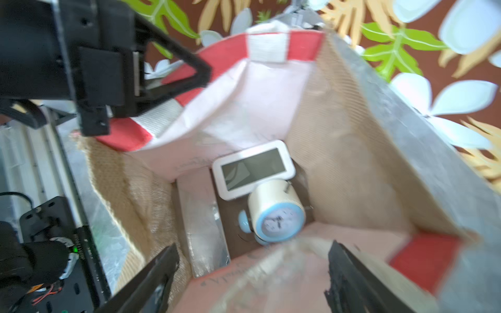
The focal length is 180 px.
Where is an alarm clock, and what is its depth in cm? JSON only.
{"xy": [275, 206], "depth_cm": 24.6}
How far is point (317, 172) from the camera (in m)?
0.252
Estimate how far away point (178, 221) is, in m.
0.309
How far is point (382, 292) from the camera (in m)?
0.060
